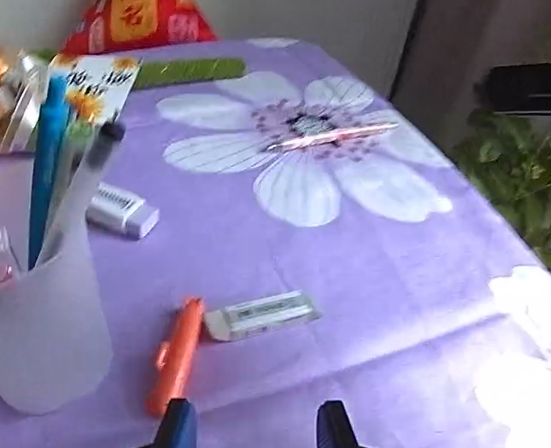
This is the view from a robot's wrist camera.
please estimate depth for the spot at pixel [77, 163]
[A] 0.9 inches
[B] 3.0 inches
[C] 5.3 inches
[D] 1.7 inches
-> [C] 5.3 inches
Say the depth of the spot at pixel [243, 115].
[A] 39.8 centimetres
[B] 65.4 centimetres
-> [A] 39.8 centimetres
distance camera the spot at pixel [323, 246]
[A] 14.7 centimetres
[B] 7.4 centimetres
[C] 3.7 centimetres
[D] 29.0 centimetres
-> [D] 29.0 centimetres
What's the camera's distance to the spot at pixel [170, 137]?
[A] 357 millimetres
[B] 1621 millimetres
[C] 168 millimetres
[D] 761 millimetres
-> [A] 357 millimetres
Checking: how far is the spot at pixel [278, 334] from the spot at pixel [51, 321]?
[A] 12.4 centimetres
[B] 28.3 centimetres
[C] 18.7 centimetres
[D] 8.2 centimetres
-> [A] 12.4 centimetres
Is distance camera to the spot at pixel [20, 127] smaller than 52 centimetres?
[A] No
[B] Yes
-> [B] Yes
